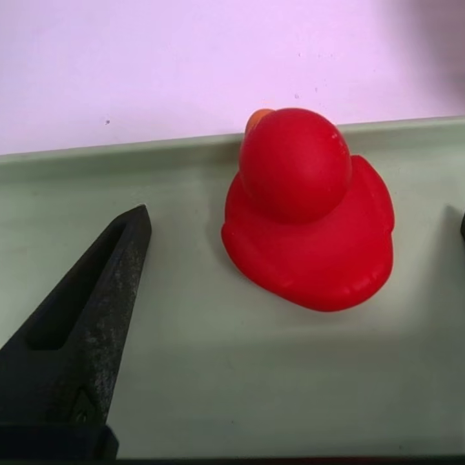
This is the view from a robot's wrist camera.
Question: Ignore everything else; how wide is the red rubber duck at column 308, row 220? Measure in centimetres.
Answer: 4.5cm

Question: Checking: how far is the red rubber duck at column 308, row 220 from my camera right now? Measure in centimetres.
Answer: 10.4cm

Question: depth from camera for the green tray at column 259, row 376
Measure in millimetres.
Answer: 118mm

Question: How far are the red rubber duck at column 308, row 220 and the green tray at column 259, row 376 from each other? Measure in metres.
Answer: 0.048m

